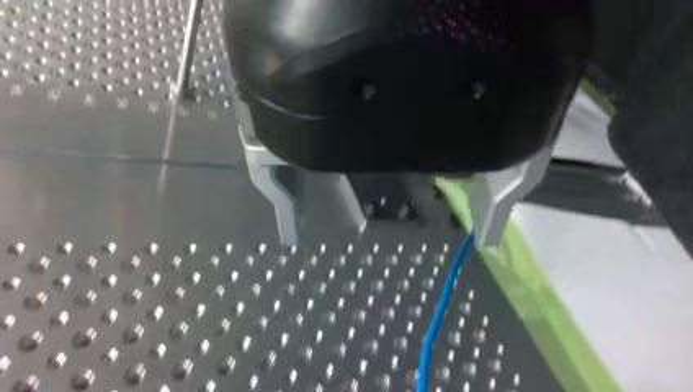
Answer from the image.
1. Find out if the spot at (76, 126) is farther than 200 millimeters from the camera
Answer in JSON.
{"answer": true}
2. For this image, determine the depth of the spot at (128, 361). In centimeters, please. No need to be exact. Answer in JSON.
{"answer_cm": 22}
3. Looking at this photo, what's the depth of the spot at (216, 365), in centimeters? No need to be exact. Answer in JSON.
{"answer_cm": 24}
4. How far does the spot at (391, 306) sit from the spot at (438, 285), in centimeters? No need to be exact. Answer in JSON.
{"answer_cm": 5}
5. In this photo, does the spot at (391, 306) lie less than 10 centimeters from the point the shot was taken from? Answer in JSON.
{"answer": false}
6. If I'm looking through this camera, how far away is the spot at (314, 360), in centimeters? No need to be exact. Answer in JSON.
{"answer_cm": 26}
